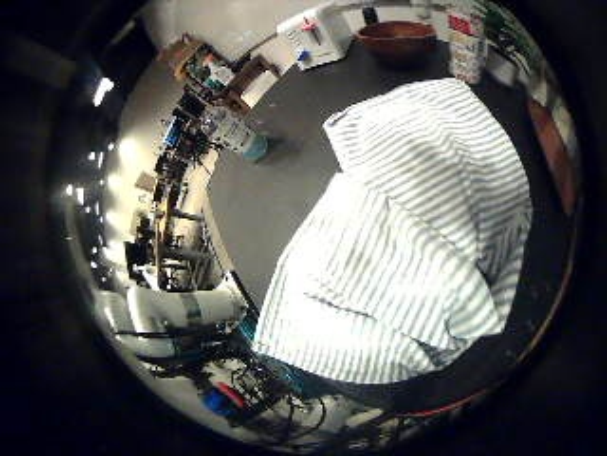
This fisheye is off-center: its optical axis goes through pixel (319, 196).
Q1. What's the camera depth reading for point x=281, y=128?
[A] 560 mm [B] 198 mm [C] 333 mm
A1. C

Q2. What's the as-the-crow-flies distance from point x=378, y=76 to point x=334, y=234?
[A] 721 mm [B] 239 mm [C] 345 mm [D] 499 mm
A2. C

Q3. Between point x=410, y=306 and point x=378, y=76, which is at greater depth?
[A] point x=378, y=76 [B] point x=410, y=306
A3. A

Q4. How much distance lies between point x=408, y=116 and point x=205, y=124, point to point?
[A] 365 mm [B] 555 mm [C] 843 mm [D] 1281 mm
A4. A

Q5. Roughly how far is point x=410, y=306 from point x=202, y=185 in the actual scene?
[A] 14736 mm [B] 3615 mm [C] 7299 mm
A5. B

